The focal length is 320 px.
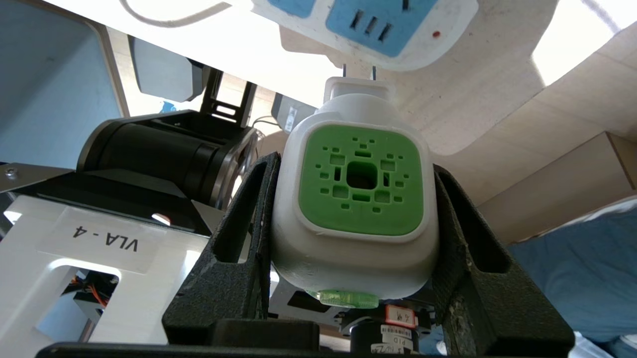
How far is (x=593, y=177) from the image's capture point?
1.13m

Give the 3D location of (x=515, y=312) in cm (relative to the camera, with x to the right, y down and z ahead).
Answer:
(4.6, 3.1, 7.5)

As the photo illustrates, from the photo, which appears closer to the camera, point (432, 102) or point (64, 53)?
point (432, 102)

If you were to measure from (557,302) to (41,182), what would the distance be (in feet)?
4.60

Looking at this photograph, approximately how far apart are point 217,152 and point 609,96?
123.4 cm

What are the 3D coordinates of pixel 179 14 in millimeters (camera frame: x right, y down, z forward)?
(-93, -109, 213)

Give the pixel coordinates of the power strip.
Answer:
(398, 30)

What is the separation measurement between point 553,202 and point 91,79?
5.711 feet

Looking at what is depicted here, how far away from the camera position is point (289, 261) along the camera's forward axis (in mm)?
97

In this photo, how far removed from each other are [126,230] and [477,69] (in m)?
0.36

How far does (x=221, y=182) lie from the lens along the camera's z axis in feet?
1.46

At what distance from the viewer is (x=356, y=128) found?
0.358ft

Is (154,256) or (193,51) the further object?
(154,256)

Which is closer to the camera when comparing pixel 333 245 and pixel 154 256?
pixel 333 245

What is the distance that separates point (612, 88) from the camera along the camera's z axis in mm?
1004

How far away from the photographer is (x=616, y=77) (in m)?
0.97

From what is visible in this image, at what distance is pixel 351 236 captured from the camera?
0.09 metres

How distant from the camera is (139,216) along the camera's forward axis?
0.35m
